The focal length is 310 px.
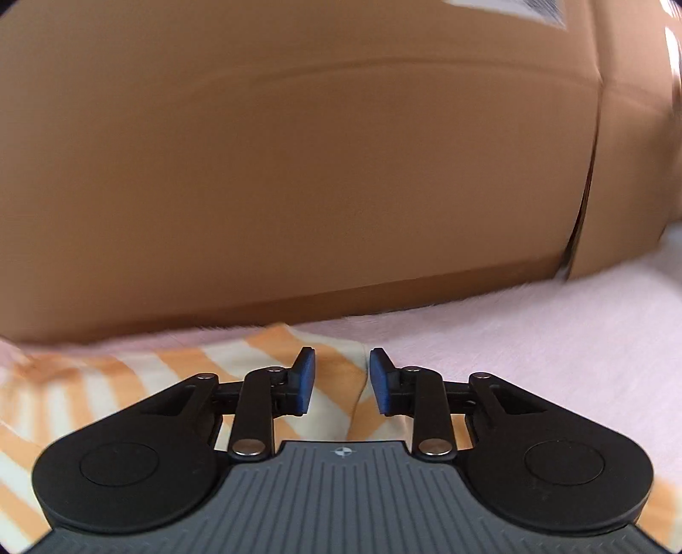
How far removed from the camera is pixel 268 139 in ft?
0.415

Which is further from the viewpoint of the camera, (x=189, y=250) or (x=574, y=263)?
(x=574, y=263)

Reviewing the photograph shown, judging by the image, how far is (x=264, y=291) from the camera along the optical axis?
177mm

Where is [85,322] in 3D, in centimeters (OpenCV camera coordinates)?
(-19.7, 3.4, 18.1)

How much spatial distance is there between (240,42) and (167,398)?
132 millimetres

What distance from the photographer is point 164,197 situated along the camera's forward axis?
0.136m

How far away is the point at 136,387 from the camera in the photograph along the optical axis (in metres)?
0.149

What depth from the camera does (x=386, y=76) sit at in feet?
0.374

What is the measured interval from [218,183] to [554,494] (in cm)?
16.1

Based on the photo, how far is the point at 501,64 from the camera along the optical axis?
109 mm

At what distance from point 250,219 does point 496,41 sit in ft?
0.482

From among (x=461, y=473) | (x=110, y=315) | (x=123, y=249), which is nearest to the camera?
(x=461, y=473)

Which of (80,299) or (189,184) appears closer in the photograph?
(189,184)

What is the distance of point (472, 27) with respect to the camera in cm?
9.9

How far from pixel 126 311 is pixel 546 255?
28.4 cm

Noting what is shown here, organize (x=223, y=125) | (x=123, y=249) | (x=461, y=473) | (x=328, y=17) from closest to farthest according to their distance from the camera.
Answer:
(x=461, y=473) → (x=328, y=17) → (x=223, y=125) → (x=123, y=249)

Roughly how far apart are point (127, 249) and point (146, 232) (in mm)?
19

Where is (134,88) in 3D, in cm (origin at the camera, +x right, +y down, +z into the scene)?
(-9.6, -8.6, 10.2)

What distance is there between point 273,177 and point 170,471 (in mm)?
124

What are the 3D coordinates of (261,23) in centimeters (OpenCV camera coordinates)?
(-3.4, -10.4, 9.5)

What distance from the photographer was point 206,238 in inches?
6.01

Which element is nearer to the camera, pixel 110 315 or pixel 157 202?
pixel 157 202

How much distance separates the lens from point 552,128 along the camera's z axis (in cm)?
12.9
